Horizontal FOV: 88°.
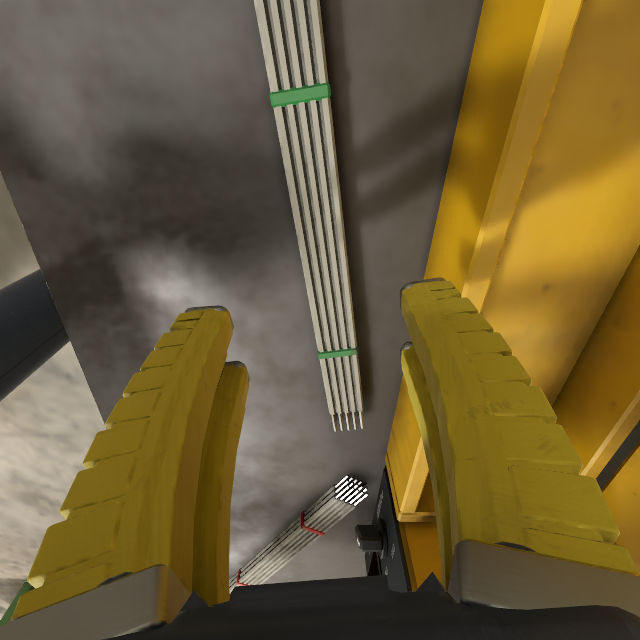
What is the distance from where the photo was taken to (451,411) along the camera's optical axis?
0.252 ft

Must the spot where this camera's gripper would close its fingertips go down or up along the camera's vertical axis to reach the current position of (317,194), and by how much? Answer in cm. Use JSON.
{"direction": "up", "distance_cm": 9.0}

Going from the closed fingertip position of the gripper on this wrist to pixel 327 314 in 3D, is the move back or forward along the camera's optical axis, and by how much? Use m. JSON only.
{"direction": "forward", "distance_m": 0.112}

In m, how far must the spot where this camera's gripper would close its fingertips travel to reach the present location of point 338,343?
0.12

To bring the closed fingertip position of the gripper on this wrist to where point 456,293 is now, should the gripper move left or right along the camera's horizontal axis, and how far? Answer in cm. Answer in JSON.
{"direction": "right", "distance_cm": 5.0}

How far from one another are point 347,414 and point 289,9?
28.9cm

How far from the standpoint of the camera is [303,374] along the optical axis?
1.019 ft

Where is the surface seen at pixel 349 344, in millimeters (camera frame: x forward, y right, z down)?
(273, 24, 20)

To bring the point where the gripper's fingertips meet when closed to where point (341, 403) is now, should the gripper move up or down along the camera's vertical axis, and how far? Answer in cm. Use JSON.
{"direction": "down", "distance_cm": 6.8}

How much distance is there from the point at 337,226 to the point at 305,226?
2.2cm

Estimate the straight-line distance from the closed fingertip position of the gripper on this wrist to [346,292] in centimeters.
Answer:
10.6

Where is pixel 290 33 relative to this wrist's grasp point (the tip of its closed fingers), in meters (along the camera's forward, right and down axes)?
(0.024, -0.015, -0.158)

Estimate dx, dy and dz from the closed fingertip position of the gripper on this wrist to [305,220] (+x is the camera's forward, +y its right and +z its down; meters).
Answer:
(0.074, -0.009, -0.076)

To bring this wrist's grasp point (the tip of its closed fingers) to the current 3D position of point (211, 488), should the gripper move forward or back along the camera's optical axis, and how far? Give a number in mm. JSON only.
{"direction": "back", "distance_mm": 45}

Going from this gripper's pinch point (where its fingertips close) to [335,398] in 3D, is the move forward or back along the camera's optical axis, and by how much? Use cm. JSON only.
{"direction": "forward", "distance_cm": 15.4}

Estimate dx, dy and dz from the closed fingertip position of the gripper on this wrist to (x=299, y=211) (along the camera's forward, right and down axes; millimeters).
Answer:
(70, -13, -81)

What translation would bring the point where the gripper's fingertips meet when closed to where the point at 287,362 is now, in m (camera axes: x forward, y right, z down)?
(0.157, -0.029, 0.029)

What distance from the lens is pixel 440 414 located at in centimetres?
8.4

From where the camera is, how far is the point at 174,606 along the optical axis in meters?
0.05
